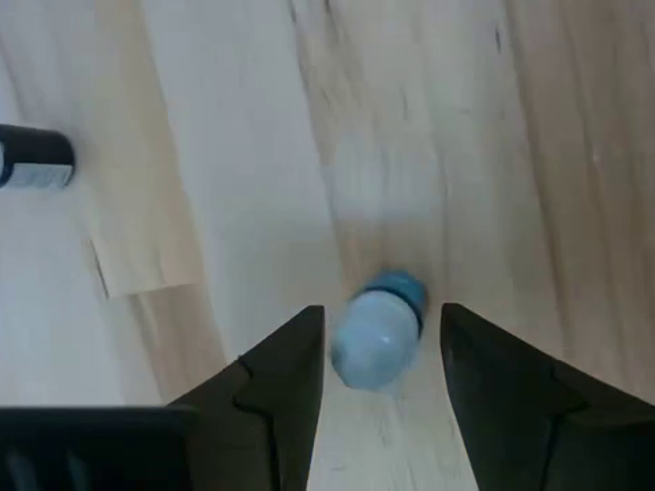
[INFO] the spot at (232, 47) to the spot at (580, 147) depth separation: 0.8 in
[INFO] the spot at (176, 187) camera range: 5.4 in
[INFO] camera range to the white cap @ (375, 334): 3.7 in
[INFO] camera-nearest of the spot at (228, 168) and the spot at (624, 79): the spot at (624, 79)
[INFO] the spot at (104, 190) vs the spot at (314, 115) closest: the spot at (314, 115)
